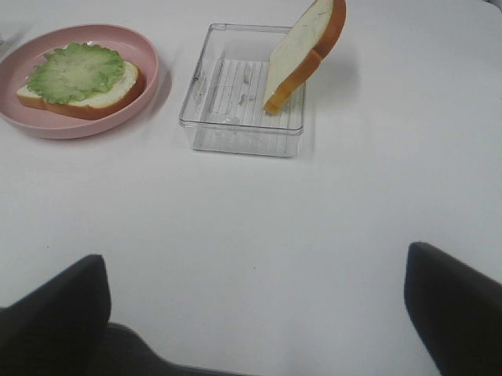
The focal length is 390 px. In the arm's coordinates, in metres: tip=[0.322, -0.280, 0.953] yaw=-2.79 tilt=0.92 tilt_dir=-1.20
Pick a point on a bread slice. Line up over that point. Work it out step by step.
Bread slice: at (303, 54)
Where the gripper would land: (251, 361)
Offset right in the image: about 0.058 m
Offset up in the image: about 0.292 m
Image right, in the arm's axes = (cos(yaw), sin(yaw)) = (cos(-2.79), sin(-2.79)) = (-0.939, -0.344)
Image up, in the arm's axes = (-sin(yaw), cos(yaw)) = (0.344, -0.939)
Move = offset right * image right + offset up * image up = 0.058 * (-0.939, -0.344) + 0.292 * (0.344, -0.939) = (0.046, -0.294) m
New position = tip + move = (0.322, -0.280) + (0.046, -0.294) = (0.368, -0.574) m
Distance to move = sqrt(0.046^2 + (-0.294)^2) = 0.298 m
Already lined up (within 0.02 m)? 0.298 >= 0.02, so no
